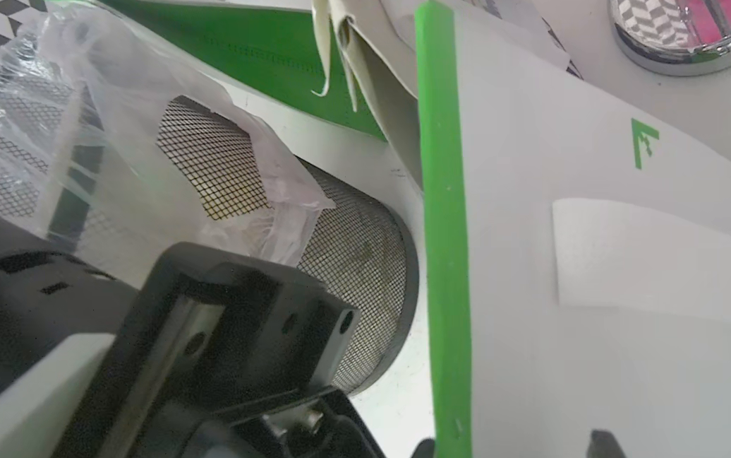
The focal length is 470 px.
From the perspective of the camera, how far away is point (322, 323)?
0.517 ft

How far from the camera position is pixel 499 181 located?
0.327 feet

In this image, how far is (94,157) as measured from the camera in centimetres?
24.4

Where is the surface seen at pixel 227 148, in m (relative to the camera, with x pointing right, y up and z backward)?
(-0.076, 0.045, -0.297)

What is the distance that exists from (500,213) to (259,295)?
0.069m

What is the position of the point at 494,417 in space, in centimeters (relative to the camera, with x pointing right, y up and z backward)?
(2.5, -3.3, -8.8)

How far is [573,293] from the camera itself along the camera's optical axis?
10.6cm

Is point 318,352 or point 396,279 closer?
point 318,352

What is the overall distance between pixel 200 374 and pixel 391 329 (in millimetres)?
333

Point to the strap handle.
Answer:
(691, 278)

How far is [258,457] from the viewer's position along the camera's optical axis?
115mm

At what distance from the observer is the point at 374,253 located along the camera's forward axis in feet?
1.395

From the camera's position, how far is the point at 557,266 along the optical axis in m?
0.105

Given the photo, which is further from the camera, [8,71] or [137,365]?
[8,71]

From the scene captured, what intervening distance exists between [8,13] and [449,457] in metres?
0.921

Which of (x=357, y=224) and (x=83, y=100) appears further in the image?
(x=357, y=224)

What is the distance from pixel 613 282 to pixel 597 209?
0.018m

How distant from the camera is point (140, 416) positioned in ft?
0.394
